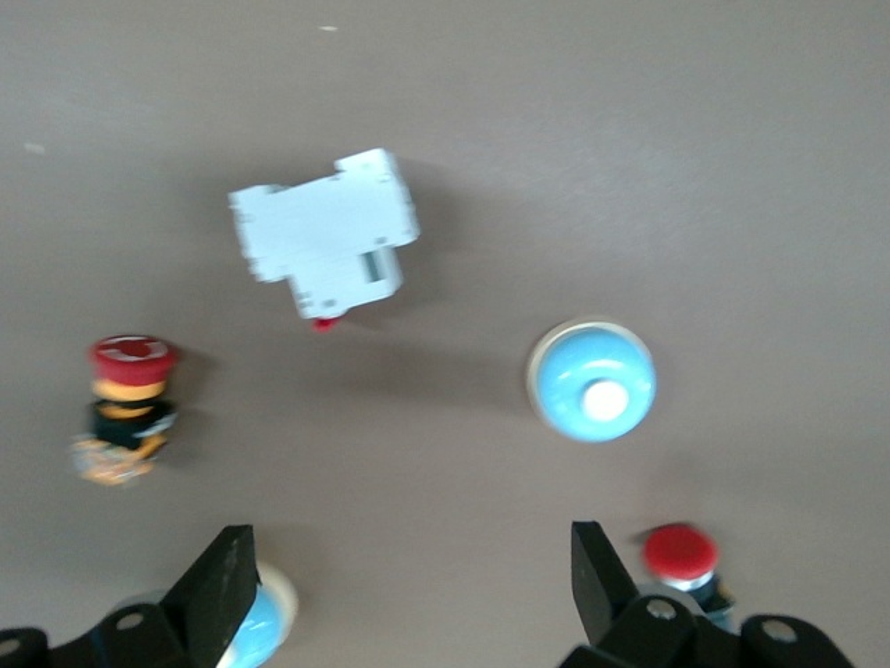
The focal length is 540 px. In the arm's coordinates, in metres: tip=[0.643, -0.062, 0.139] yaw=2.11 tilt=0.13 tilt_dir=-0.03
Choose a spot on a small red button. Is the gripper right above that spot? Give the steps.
Small red button: pixel (677, 554)
Spot straight below the gripper: (444, 386)
Error right in the picture ~ 0.129 m
Error up in the picture ~ -0.090 m
Picture right, in the arm's axes = (cos(yaw), sin(yaw)) = (cos(2.11), sin(2.11)) = (-0.513, 0.858)
Picture up, in the arm's axes = (-sin(yaw), cos(yaw)) = (-0.858, -0.513)
Move = error right * picture right + error up * picture up = 0.129 * (-0.513, 0.858) + (-0.090) * (-0.858, -0.513) = (0.011, 0.157) m
Goal = tip + move = (0.643, -0.062) + (0.011, 0.157) = (0.654, 0.095) m
Length of the move = sqrt(0.011**2 + 0.157**2) = 0.157 m
Lined up (within 0.02 m)? 0.157 >= 0.02, so no
